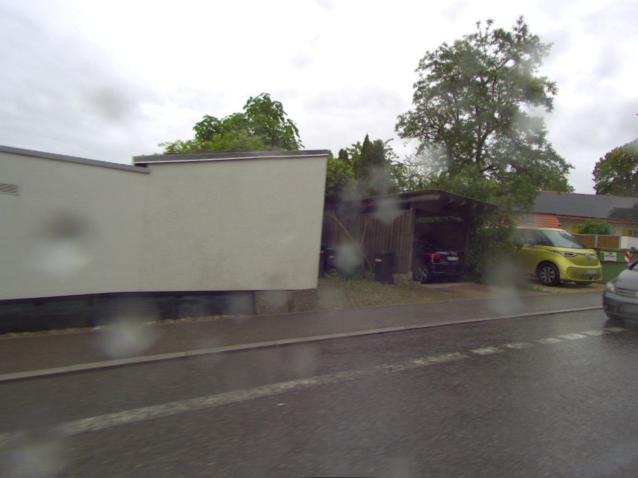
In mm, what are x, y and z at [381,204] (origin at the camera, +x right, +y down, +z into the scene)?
(2036, -1079, 12770)

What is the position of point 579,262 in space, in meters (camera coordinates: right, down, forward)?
(8.30, 0.72, 12.13)

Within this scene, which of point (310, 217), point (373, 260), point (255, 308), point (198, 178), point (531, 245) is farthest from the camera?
point (531, 245)

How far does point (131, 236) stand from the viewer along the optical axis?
6038 millimetres

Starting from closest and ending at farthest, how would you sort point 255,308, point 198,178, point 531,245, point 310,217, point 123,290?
point 123,290, point 198,178, point 255,308, point 310,217, point 531,245

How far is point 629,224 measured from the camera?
34.6 metres

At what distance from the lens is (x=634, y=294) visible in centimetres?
743

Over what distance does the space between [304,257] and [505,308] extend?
14.3 ft

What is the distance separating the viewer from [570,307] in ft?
28.6

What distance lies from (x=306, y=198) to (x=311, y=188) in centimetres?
22

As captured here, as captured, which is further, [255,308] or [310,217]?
[310,217]

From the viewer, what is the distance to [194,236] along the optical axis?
6.45 meters

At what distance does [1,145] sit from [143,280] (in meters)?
2.41

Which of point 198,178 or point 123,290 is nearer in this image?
point 123,290

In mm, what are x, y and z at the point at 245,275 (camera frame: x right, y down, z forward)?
(-1270, 607, 6891)

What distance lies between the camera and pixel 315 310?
732 centimetres

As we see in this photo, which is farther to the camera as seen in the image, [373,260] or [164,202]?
[373,260]

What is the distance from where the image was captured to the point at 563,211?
3478cm

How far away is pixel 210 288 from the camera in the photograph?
259 inches

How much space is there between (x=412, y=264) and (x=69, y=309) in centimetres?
906

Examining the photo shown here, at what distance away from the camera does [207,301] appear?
21.3 ft

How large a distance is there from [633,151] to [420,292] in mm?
52748

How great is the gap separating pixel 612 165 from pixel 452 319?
54.7m
